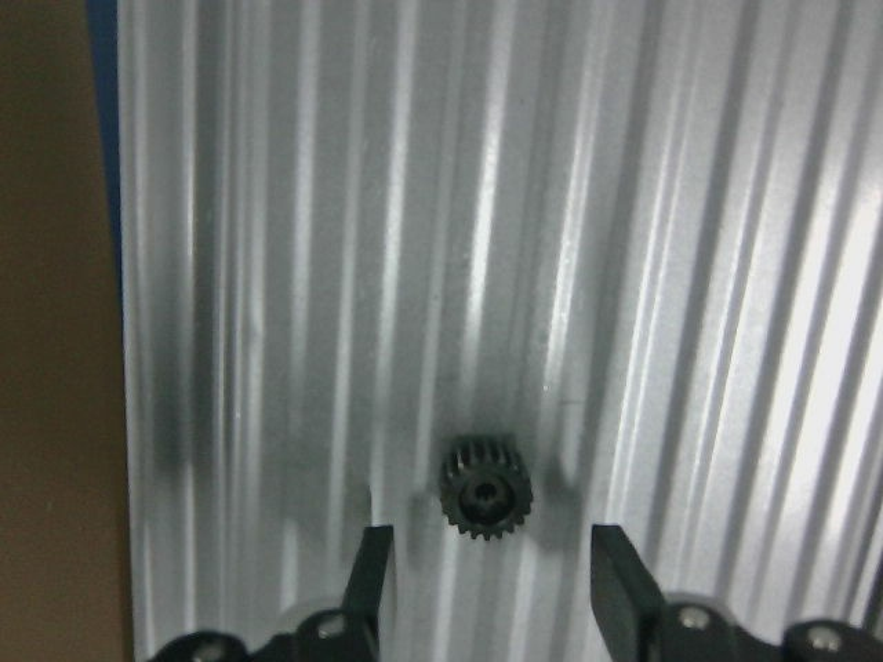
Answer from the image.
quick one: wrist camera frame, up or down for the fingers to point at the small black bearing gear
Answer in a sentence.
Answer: To line up on the small black bearing gear, the camera view shows the gripper should go up.
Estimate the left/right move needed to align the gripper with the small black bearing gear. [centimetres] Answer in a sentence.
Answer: The arm's lateral step to align the jaws with the small black bearing gear is 0.2 cm left.
